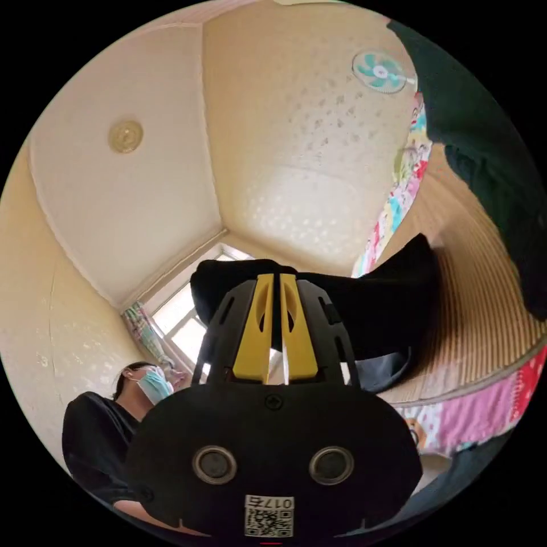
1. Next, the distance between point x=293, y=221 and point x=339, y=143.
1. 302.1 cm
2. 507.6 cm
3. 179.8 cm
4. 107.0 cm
4
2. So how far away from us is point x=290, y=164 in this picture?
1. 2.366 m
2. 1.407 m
2
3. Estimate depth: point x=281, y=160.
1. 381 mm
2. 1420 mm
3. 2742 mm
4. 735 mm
2
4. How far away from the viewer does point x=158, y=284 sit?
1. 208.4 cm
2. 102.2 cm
1
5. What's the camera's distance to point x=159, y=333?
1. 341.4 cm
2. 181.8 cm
2
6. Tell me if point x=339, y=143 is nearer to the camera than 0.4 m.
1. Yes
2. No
2
